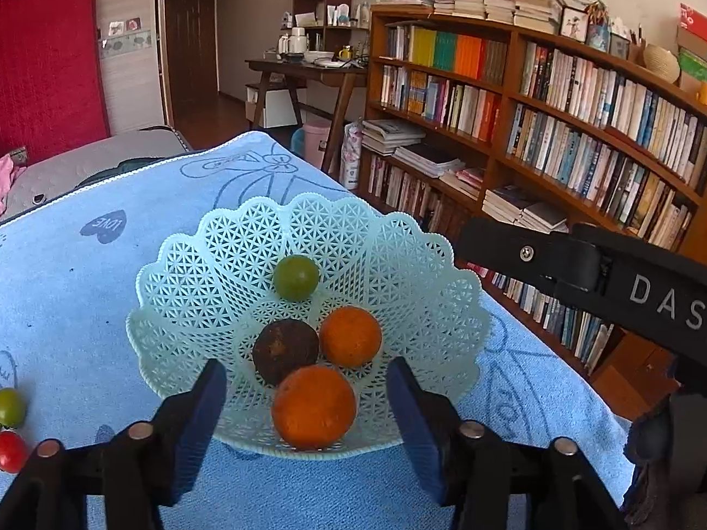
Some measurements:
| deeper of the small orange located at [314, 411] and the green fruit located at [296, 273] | the green fruit |
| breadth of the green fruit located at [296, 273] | 3.4 cm |
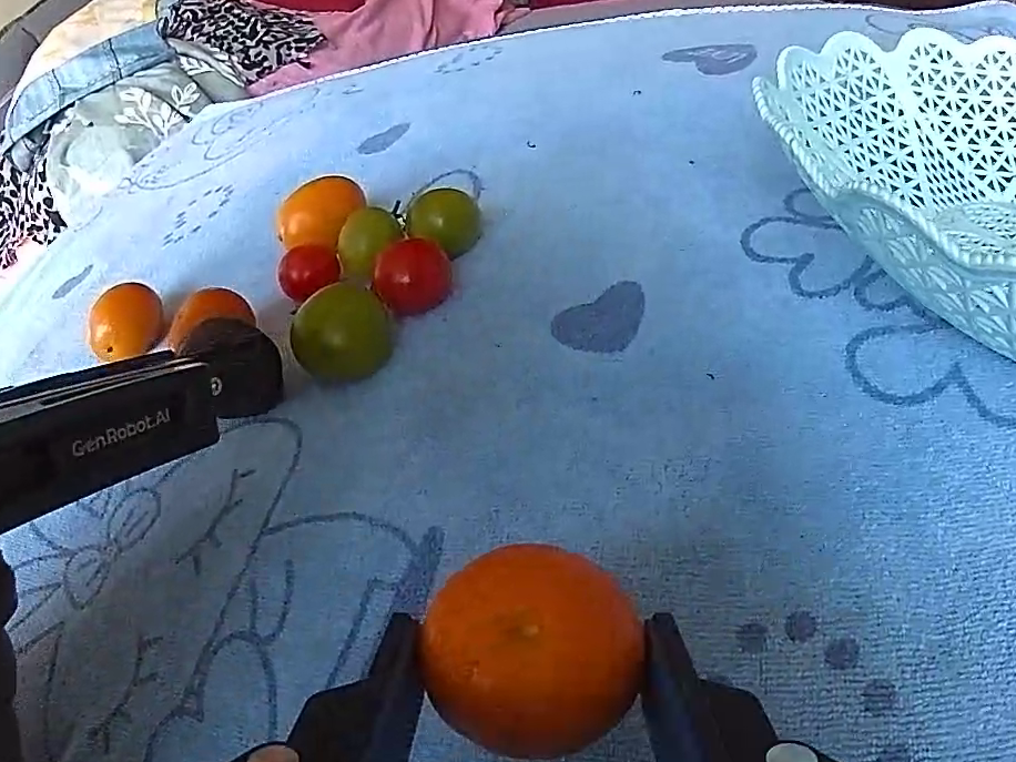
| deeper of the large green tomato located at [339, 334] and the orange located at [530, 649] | the large green tomato |
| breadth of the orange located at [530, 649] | 3.7 cm |
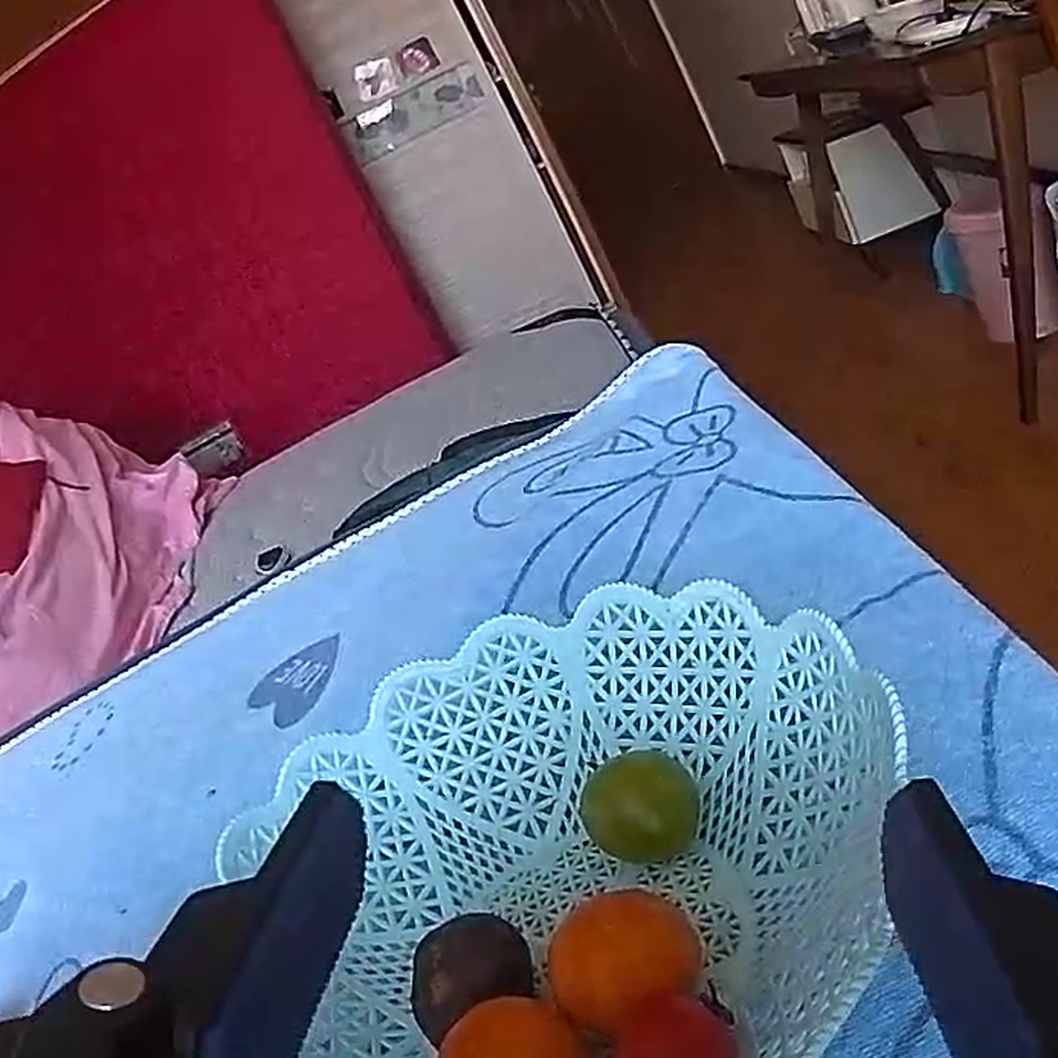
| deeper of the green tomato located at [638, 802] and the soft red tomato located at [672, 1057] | the green tomato |
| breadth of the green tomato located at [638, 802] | 3.5 cm |
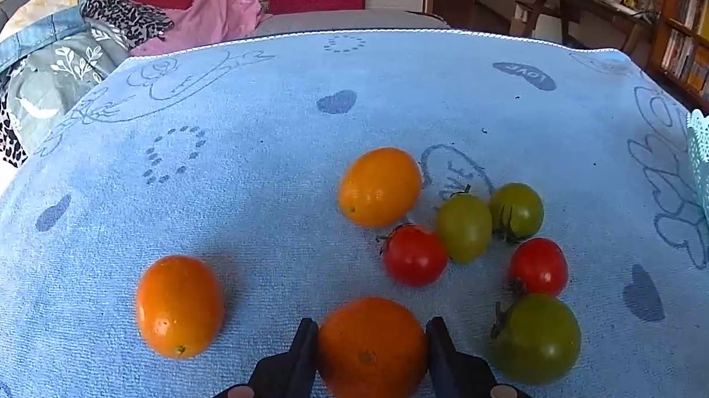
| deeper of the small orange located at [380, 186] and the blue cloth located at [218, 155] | the blue cloth |
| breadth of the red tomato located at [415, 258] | 2.7 cm |
